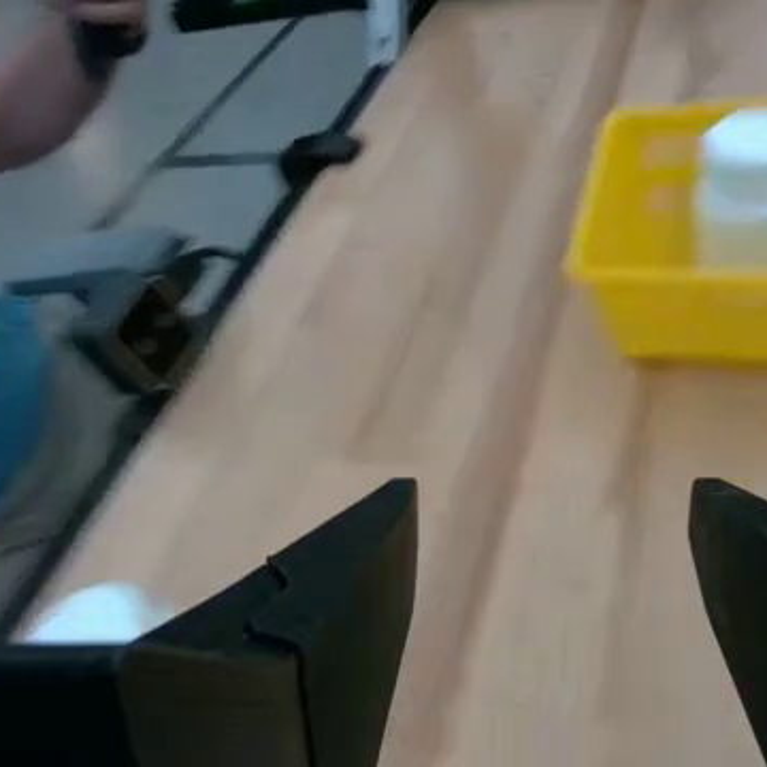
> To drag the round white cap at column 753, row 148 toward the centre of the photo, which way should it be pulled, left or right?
Left.
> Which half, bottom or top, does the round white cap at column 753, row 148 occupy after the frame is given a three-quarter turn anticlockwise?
Bottom.
